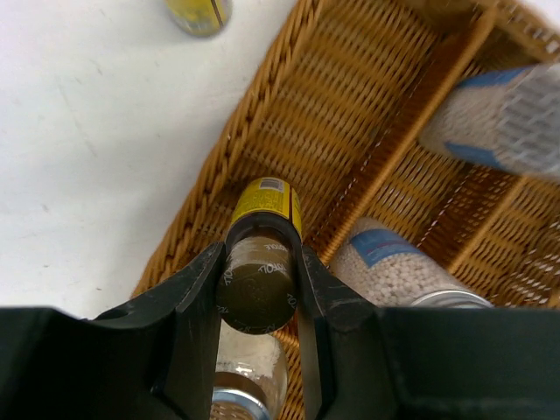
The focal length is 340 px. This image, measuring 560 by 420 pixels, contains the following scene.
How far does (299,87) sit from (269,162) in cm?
6.2

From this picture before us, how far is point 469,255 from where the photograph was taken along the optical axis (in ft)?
1.013

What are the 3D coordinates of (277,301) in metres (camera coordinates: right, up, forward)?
(0.002, -0.031, 0.119)

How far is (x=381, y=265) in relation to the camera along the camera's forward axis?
205 mm

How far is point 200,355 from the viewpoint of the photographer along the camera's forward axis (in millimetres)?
98

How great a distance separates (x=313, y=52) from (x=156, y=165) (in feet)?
0.497

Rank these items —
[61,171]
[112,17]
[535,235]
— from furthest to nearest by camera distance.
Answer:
[535,235]
[61,171]
[112,17]

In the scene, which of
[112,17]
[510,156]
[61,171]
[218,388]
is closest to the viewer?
[510,156]

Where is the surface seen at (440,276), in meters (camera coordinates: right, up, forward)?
(0.088, -0.033, 0.181)

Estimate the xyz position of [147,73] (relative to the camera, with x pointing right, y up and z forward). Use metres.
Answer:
(-0.096, 0.107, 0.261)

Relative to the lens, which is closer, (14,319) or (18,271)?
(14,319)

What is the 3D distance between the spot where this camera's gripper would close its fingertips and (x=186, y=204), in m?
0.094

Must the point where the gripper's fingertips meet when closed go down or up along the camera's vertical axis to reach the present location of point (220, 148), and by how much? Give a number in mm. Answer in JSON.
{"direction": "up", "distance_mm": 58}

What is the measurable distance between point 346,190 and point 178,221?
0.132 m

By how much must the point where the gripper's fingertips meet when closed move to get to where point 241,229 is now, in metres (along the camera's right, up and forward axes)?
(-0.009, 0.009, 0.004)

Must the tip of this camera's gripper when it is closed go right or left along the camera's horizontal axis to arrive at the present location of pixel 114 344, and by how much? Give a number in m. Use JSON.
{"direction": "left", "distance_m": 0.017}

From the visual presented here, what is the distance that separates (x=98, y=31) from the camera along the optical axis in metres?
0.251

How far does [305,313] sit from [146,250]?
0.766 feet

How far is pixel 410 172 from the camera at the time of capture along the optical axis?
287 mm

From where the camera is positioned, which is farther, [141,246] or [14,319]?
[141,246]

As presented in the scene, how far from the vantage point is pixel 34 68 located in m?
0.255

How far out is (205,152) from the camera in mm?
278

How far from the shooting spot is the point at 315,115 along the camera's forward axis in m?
0.270

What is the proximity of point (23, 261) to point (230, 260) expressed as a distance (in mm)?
259

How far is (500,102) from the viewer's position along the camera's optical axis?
0.183 m

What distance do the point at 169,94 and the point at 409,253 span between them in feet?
0.685

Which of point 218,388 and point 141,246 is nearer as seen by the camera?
point 218,388
